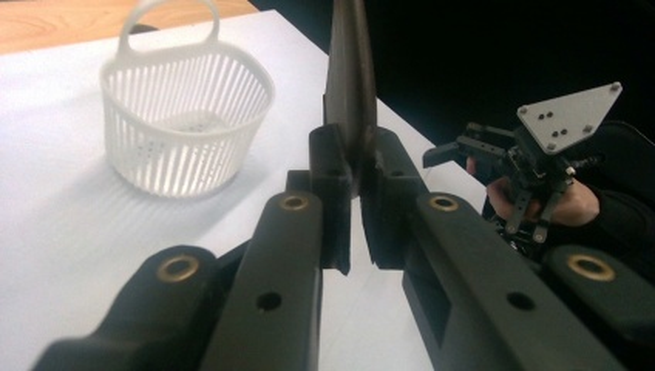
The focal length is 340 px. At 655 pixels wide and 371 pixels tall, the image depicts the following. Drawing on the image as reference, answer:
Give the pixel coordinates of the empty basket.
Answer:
(184, 122)

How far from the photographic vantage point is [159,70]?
0.276 metres

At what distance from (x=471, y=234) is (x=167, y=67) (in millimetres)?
289

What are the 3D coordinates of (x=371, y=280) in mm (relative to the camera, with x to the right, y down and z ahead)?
(46, 99, 350)

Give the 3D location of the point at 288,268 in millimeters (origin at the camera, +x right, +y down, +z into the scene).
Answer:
(-7, 15, 61)

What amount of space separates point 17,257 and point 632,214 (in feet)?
1.787

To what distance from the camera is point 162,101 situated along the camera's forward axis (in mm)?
309

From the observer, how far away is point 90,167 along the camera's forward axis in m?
0.280

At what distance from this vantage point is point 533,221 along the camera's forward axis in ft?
1.018

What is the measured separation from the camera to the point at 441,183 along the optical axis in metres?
0.521

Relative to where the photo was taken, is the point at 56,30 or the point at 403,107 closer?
the point at 56,30

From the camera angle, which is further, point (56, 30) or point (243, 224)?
point (56, 30)

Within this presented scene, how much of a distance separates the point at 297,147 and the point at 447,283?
1.195ft

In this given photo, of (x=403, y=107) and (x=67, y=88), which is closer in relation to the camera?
(x=67, y=88)

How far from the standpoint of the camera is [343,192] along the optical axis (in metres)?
0.088

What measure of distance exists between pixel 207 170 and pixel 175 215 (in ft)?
0.172

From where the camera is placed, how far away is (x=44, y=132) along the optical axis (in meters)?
0.279

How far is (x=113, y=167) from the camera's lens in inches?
11.31
